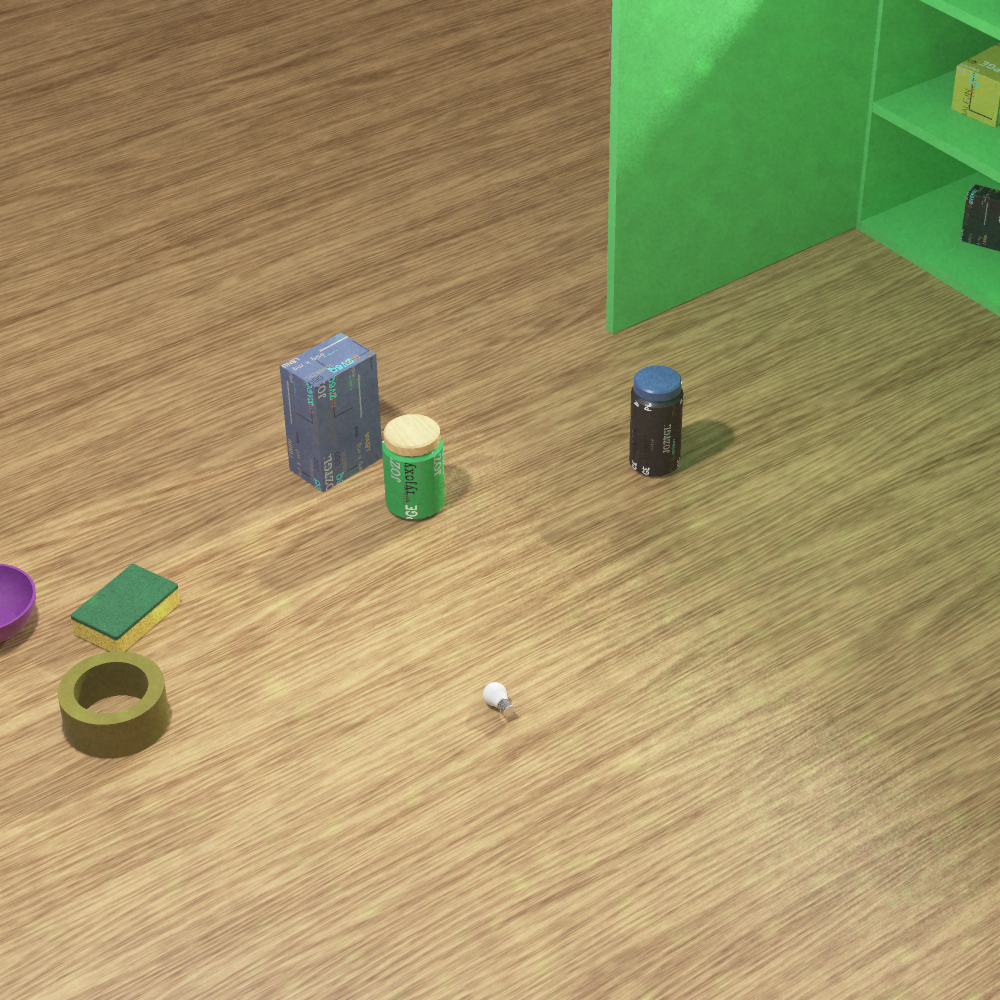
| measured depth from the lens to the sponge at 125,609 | 2.3 m |
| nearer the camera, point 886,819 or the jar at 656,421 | Point 886,819 |
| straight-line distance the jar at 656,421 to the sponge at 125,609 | 0.6 m |
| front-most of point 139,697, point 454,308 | Point 139,697 |
